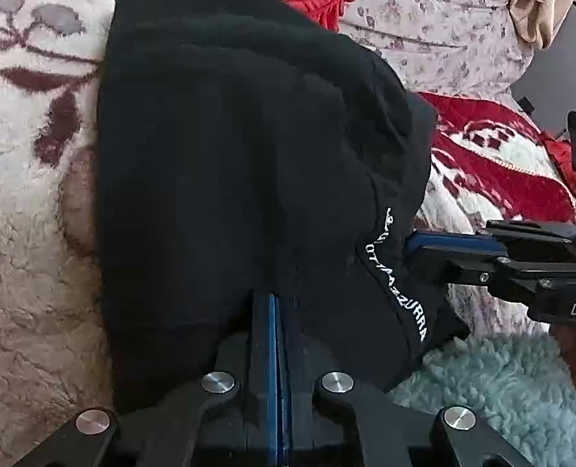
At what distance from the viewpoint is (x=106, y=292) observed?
0.103m

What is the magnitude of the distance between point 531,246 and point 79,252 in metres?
0.237

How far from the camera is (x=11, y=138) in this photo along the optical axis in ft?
0.354

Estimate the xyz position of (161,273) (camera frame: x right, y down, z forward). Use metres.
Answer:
(-0.035, 0.011, 0.106)

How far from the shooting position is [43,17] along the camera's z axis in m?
0.142

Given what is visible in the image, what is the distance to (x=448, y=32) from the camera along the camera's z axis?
0.704 meters

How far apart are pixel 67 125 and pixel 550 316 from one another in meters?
0.215

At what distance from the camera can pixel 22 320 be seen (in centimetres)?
9.1

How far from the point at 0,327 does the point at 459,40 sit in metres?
0.906

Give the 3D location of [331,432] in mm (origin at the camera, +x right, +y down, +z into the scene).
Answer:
(9, 40, 72)

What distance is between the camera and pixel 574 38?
930 mm

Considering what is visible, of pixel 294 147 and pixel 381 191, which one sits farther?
pixel 381 191

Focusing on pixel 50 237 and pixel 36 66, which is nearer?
pixel 50 237

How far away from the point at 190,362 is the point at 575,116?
25.2 cm

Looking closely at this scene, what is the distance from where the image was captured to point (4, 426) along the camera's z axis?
8.0cm

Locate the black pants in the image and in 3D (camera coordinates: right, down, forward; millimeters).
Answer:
[244,154], at (-14, -25, 123)

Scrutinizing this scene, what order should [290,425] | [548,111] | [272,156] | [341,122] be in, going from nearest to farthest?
[290,425]
[272,156]
[341,122]
[548,111]

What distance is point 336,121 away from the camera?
0.480ft

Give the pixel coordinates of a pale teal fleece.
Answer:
[494,390]
